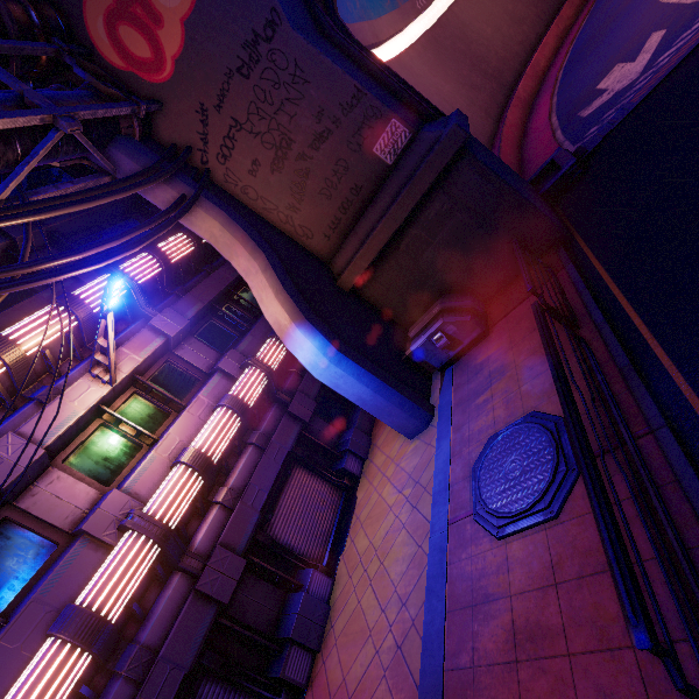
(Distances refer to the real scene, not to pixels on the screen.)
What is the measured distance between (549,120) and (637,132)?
354 inches

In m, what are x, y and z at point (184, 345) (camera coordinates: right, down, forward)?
(-5.05, -0.13, 11.44)

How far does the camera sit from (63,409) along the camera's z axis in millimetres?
8250

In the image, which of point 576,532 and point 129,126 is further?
point 129,126

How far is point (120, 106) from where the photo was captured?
905 centimetres

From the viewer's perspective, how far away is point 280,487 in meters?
10.5

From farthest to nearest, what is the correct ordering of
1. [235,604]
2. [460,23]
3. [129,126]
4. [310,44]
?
1. [460,23]
2. [129,126]
3. [310,44]
4. [235,604]

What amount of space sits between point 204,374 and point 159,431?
88.5 inches

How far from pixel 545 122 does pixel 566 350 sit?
623 inches

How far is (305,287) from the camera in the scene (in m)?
10.6

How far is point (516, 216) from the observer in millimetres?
9446

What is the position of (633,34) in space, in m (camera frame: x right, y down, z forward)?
(11.22, -12.47, 14.47)

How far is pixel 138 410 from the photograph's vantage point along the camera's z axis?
9.82 m

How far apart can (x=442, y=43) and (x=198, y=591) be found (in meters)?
28.0

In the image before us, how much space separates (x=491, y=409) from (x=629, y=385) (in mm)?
2805

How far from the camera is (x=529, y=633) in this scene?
4521mm

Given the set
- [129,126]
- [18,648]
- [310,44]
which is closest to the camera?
[18,648]

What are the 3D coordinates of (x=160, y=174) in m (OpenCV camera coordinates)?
(-4.71, -4.36, 9.20)

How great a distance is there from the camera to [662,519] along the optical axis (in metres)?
3.93

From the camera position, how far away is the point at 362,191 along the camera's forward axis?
10422 mm

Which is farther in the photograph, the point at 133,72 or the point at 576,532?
the point at 133,72

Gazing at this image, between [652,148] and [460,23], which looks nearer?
[652,148]

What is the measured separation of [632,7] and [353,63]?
1626 cm
